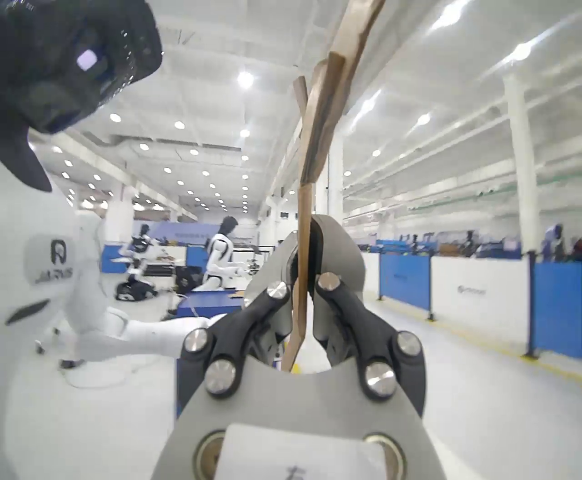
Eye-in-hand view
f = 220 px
the surface at (236, 11) distance from lens: 3.0 m.
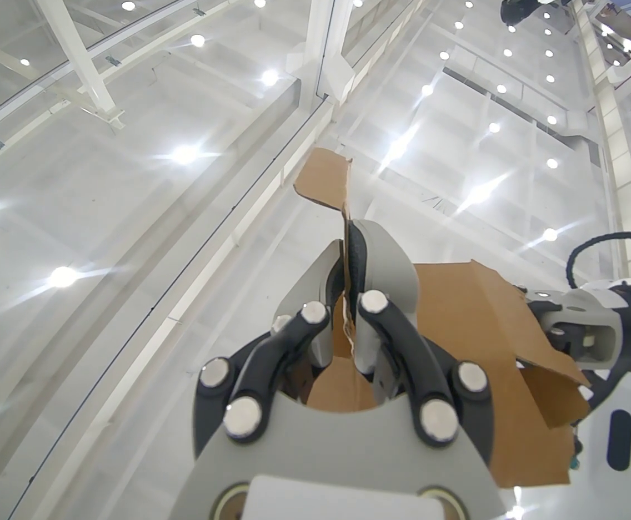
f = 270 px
the surface at (386, 253) distance from lens: 0.1 m.
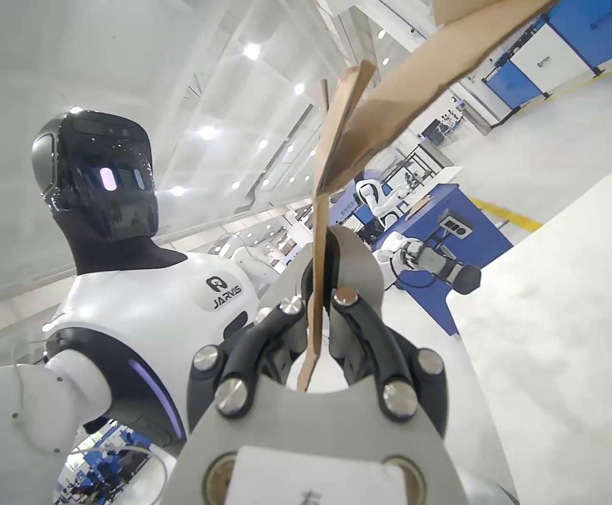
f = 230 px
the surface at (529, 73) distance from lens: 3.7 m.
